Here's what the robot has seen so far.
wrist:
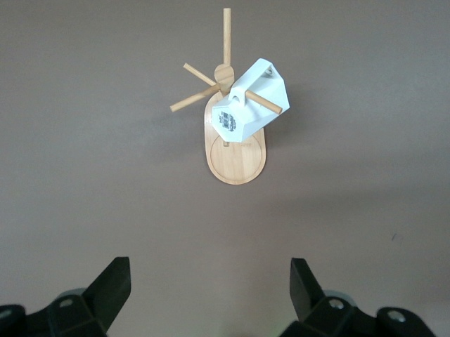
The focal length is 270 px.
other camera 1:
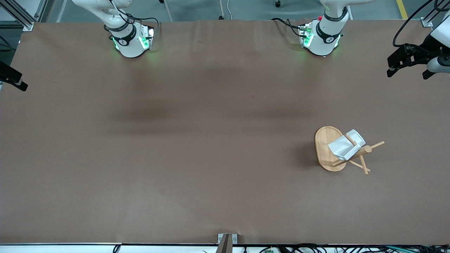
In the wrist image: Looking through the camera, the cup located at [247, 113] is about 14.7 inches away.
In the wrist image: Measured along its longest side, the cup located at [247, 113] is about 4.9 inches.
